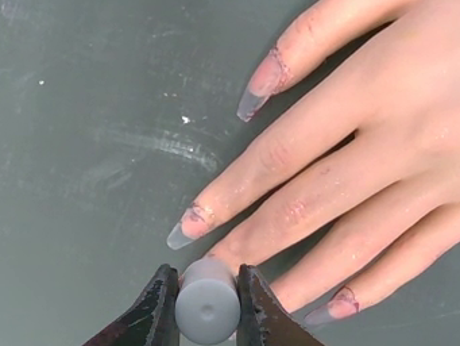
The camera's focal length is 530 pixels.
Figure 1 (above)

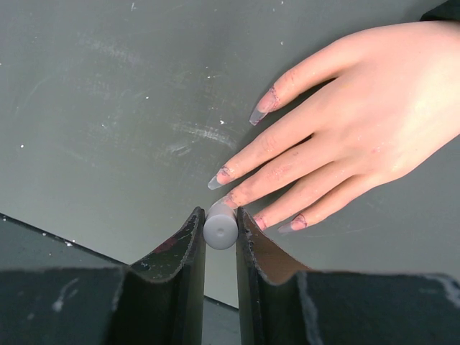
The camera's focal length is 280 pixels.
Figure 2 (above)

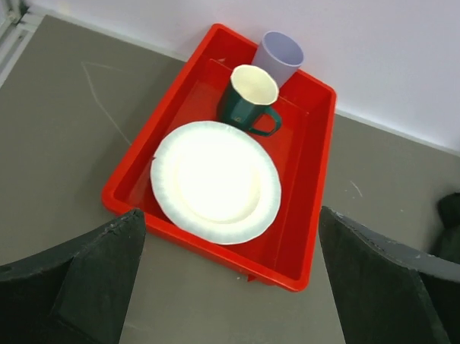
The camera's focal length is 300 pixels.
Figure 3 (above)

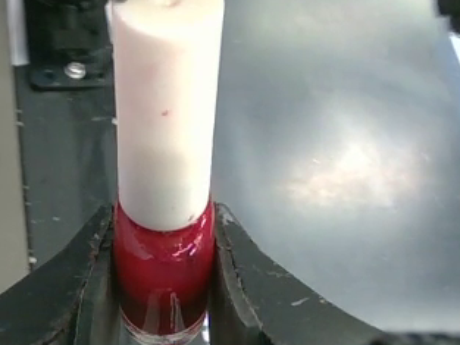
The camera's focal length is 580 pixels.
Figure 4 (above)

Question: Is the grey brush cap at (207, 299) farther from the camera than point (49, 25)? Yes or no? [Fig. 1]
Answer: no

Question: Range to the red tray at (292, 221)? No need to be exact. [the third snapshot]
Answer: About 19 in.

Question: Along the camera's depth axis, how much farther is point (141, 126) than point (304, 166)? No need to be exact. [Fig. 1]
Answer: The gap is 1 in.

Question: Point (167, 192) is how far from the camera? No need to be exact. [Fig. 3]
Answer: I'd estimate 16 in.

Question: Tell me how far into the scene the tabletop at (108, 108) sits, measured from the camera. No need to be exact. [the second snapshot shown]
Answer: About 8 in from the camera.

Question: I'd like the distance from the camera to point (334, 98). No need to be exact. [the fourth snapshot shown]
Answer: It's about 21 in away.

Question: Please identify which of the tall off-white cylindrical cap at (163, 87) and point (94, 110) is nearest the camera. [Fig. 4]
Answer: The tall off-white cylindrical cap at (163, 87) is nearer.

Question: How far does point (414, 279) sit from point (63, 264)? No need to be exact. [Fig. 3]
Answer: roughly 4 in

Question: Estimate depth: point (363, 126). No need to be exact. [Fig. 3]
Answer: The camera is 29 in from point (363, 126).

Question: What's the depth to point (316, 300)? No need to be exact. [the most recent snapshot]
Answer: Point (316, 300) sits about 4 in away.

